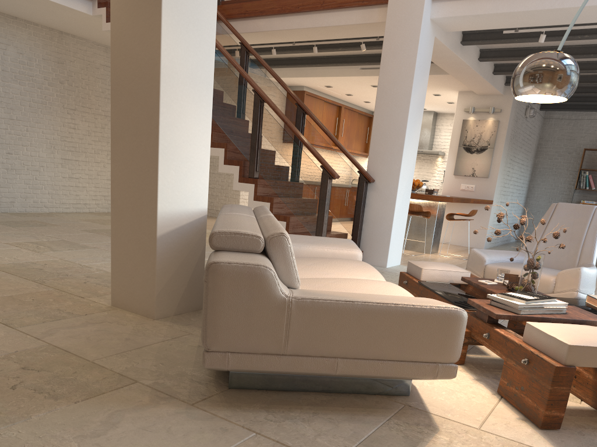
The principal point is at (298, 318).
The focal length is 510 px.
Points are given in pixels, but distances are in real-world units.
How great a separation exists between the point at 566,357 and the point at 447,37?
18.2 ft

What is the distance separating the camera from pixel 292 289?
2262 millimetres

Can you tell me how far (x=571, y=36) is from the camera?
605cm

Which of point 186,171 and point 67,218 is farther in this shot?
point 67,218

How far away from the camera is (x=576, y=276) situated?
389 cm

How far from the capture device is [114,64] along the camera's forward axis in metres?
3.11

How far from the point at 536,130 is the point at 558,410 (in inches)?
431

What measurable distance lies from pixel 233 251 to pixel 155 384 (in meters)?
0.72

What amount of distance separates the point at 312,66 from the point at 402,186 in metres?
4.12

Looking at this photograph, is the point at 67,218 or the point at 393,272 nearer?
the point at 393,272

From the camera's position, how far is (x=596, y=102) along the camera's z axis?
9.74m

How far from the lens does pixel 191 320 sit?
3.39 m

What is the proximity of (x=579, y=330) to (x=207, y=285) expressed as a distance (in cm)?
171

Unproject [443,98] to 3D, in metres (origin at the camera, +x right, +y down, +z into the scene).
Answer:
(2.94, -4.47, 10.32)

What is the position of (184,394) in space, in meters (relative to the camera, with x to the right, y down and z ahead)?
(-0.51, 0.35, 2.28)

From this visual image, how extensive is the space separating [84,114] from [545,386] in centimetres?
893

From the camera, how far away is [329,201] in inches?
221

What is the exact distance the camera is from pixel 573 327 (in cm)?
242

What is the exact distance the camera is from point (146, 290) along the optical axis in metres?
3.31

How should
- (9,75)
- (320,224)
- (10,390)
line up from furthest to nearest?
(9,75), (320,224), (10,390)

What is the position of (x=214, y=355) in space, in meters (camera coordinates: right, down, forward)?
(-0.34, 0.15, 2.07)

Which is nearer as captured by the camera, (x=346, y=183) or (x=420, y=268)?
(x=420, y=268)

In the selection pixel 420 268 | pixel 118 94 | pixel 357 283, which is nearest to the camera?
pixel 357 283
